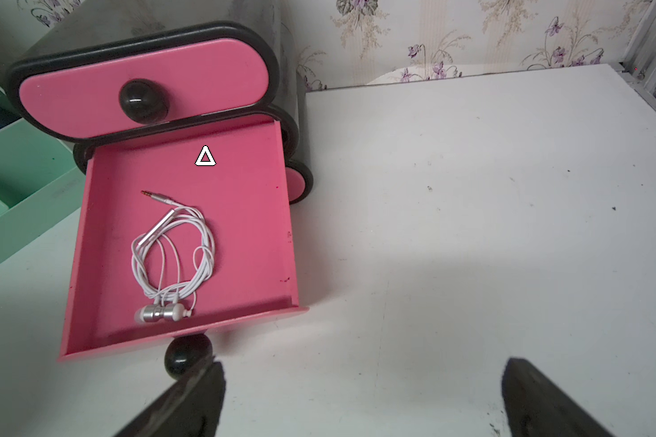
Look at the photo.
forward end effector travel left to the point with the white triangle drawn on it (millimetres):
214
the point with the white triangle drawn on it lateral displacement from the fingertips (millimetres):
left: 148
